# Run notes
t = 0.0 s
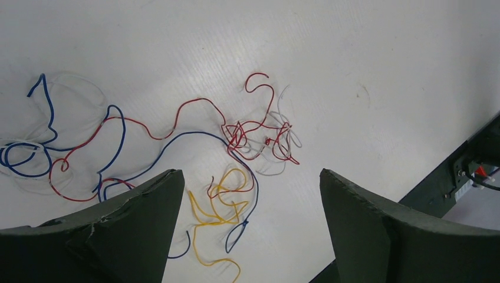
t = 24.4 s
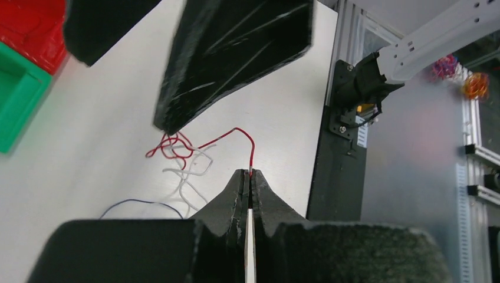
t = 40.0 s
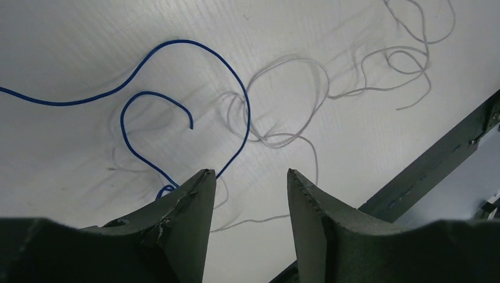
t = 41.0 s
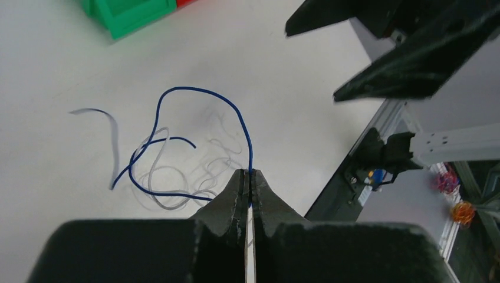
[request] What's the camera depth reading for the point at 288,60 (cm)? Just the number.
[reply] 56.3
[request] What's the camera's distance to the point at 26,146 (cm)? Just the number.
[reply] 31.7
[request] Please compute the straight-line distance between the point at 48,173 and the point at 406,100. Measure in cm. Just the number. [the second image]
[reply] 79.5
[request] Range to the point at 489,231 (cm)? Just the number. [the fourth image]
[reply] 260.7
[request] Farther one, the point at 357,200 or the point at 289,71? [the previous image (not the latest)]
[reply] point at 357,200
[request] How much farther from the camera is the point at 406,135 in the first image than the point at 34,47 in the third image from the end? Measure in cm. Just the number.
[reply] 8.5
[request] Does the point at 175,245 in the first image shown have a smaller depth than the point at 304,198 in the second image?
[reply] Yes
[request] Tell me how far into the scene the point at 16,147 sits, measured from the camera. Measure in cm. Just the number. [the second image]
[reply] 34.1
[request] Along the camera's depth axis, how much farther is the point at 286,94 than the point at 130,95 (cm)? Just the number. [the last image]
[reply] 16.3
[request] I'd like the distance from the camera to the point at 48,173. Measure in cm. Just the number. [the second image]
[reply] 34.9
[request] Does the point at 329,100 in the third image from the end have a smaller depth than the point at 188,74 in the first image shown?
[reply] No
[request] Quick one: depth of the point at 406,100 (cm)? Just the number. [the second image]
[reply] 69.1
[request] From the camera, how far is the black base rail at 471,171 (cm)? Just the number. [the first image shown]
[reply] 52.1
